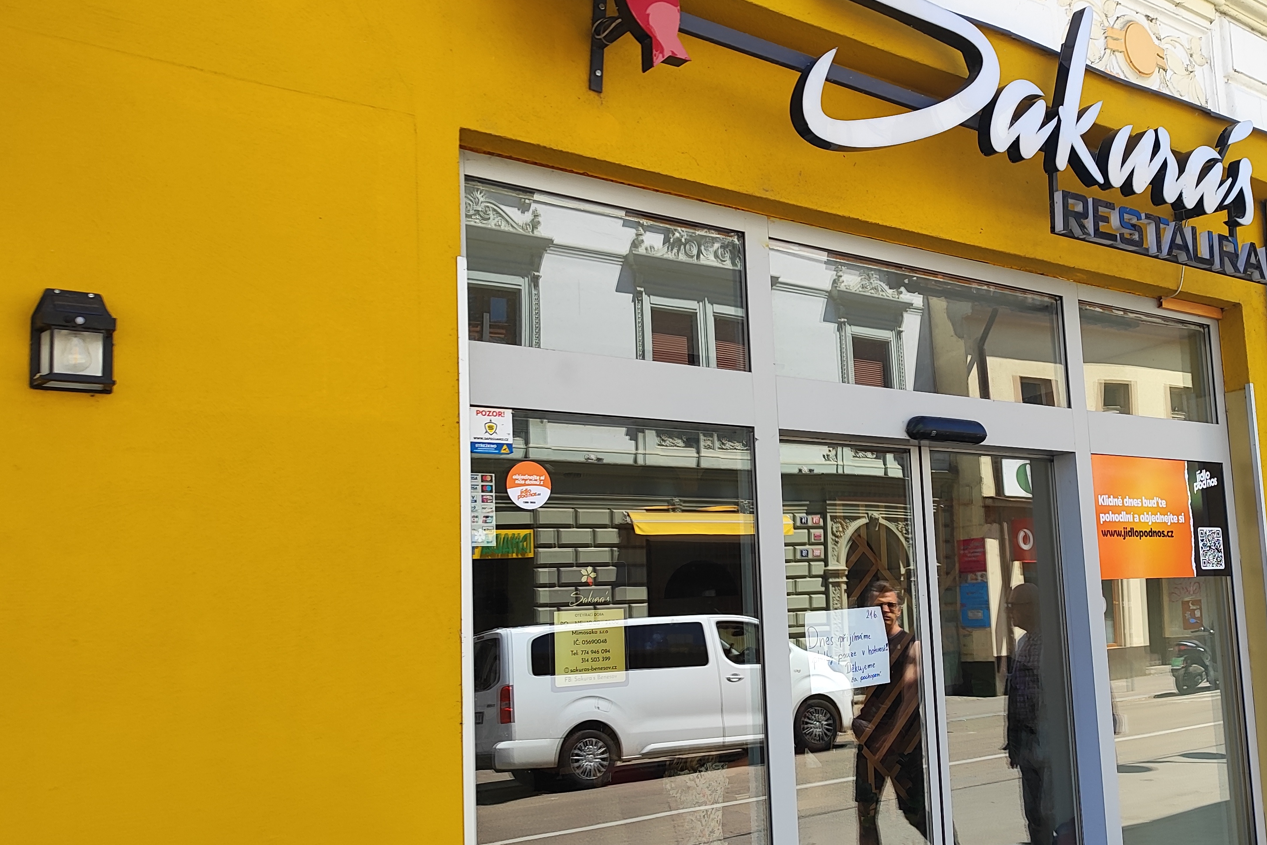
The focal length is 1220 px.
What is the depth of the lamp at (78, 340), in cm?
198.8
